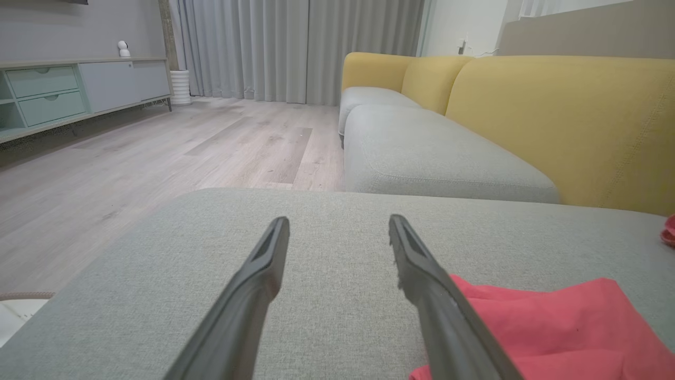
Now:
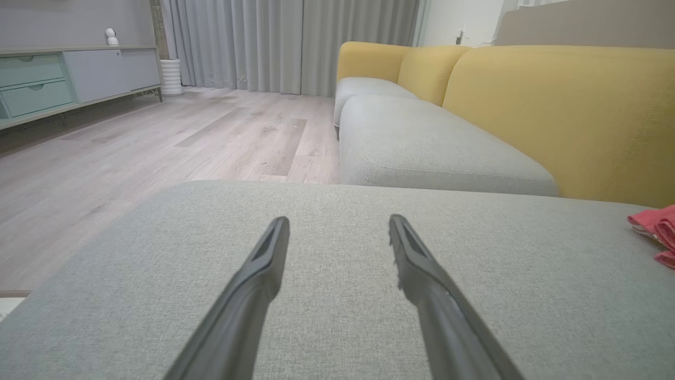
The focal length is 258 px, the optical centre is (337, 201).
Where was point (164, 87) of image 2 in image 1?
[173, 97]
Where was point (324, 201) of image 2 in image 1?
[330, 207]
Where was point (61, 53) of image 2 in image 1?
[76, 65]
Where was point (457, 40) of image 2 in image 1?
[460, 50]
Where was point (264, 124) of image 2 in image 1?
[271, 133]
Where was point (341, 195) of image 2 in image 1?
[347, 202]
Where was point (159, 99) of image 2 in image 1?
[168, 109]
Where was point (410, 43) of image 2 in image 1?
[413, 53]
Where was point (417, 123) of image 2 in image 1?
[420, 132]
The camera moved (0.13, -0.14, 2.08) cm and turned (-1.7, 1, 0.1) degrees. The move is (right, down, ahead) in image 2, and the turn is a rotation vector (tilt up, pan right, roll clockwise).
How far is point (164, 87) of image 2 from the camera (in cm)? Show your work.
In image 1: (173, 97)
Lens distortion: small
With the camera's turn undone = (173, 97) rotated by (1.7, -1, -0.1) degrees = (164, 87)
Parallax in x = 164 - 164 = 0 px, too small to triangulate
Depth by eye ≈ 275.9 cm
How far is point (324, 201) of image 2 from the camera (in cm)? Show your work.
In image 1: (330, 207)
Lens distortion: small
With the camera's turn undone = (330, 207) rotated by (1.7, -1, -0.1) degrees = (325, 199)
Parallax in y = 199 - 201 = -2 px, too small to triangulate
Depth by eye ≈ 39.3 cm
